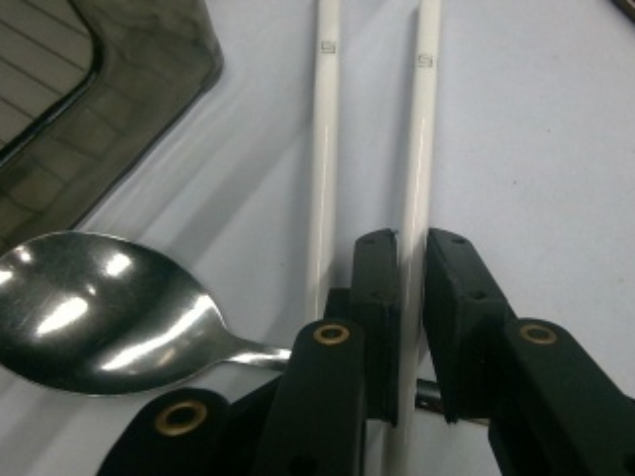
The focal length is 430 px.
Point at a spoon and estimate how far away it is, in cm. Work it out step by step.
Location: (90, 298)
Edge pixels: (121, 394), (145, 249)
Size in pixels = √((145 − 121)² + (394 − 249)²) = 147 px
True size ≈ 3.4 cm
Distance = focal length × true size / size in pixels = 430 × 3.4 / 147 = 9.9 cm
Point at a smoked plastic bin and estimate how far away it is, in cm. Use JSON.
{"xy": [129, 90], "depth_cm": 10.5}
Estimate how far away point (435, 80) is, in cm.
13.8
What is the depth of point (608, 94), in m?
0.14
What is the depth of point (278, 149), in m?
0.13
